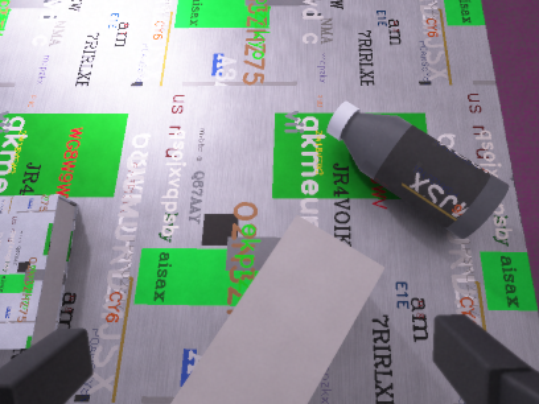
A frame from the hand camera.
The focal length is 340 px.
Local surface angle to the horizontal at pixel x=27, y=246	0°
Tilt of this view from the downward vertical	21°
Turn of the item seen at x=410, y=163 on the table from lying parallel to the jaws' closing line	40°
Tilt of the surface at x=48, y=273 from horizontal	88°
